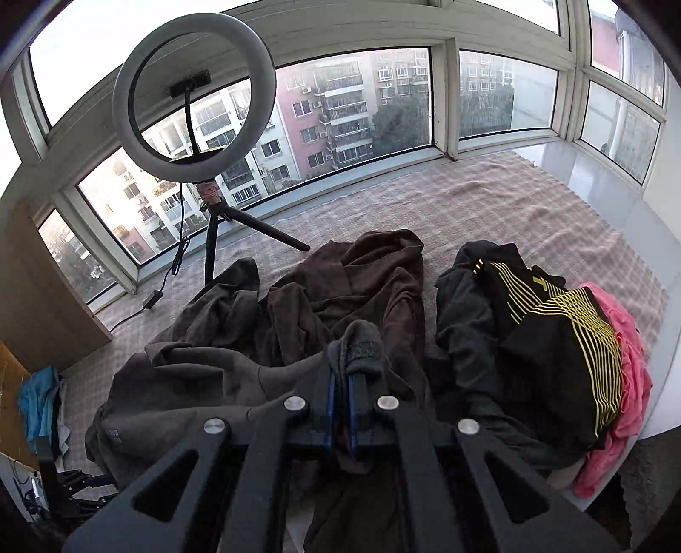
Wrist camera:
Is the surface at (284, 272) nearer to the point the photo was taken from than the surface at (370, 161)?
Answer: yes
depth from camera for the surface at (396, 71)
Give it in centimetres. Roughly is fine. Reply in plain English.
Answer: Looks like 44 cm.
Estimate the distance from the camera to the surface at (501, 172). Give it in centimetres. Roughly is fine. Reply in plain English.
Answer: I'd say 54 cm.
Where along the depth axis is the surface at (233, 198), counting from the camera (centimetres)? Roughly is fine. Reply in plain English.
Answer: About 54 cm from the camera.
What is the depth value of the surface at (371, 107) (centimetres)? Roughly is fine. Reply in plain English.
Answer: Roughly 50 cm from the viewpoint.
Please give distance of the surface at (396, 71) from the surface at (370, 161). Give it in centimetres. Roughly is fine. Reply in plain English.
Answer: Somewhere around 24 cm.
